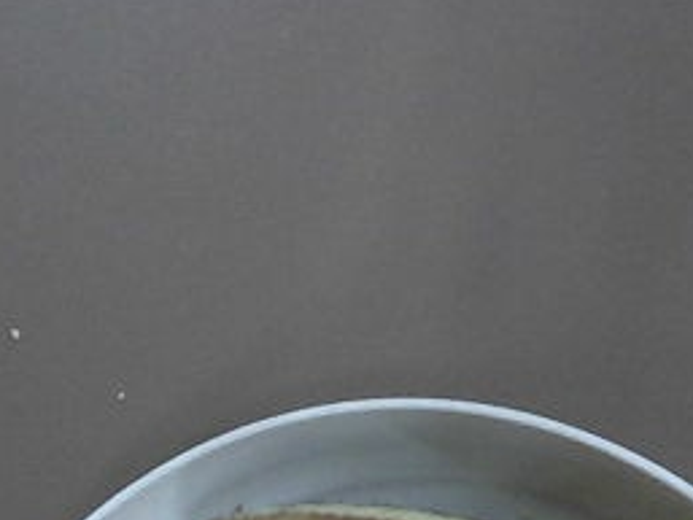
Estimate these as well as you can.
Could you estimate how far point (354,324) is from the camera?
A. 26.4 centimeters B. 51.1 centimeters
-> A.
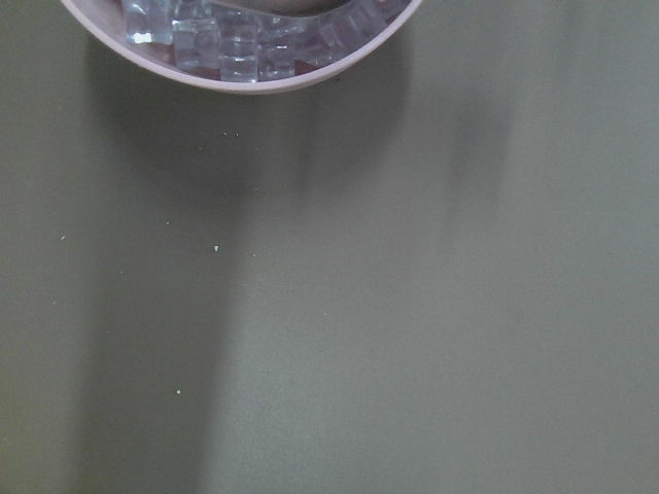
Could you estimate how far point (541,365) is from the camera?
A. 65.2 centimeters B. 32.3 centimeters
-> B.
